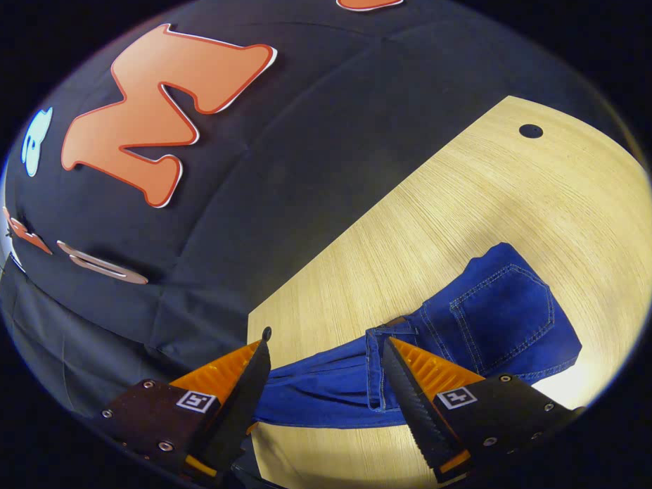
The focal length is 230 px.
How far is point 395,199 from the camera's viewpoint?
499mm

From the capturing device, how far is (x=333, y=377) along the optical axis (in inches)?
13.06

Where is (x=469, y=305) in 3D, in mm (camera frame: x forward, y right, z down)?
(245, 190, 88)

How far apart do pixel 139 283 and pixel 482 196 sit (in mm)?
808

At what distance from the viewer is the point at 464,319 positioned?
0.240 m

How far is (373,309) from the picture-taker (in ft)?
1.278

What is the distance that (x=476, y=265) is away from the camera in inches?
10.54

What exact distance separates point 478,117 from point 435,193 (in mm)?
292

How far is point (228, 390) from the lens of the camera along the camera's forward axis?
0.074 metres

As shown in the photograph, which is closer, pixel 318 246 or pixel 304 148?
pixel 304 148

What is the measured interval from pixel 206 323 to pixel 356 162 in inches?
28.65

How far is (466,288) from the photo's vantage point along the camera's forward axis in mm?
262

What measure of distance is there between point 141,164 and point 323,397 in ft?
1.842

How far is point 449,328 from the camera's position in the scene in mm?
249

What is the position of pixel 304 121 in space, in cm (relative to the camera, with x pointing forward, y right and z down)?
(31.4, -3.3, -22.5)

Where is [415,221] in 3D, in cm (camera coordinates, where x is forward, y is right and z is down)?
(42.4, 17.8, -5.1)

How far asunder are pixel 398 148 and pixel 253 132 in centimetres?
28.2

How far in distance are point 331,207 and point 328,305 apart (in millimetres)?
242

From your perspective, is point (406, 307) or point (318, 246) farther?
point (318, 246)

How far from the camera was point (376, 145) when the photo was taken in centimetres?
38.9

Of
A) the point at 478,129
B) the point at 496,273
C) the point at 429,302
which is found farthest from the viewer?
the point at 478,129

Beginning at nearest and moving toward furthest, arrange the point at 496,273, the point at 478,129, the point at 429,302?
the point at 496,273, the point at 429,302, the point at 478,129

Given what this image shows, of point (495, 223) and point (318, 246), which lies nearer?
point (495, 223)
